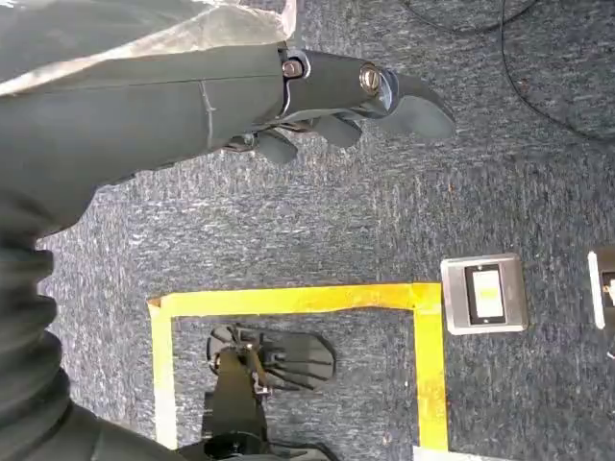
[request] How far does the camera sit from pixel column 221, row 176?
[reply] 0.773 m.
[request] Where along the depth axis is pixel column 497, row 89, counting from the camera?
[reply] 0.625 m.
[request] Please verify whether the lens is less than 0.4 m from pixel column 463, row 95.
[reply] No.
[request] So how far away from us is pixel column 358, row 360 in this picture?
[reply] 0.685 m.
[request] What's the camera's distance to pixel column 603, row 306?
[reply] 0.573 m.
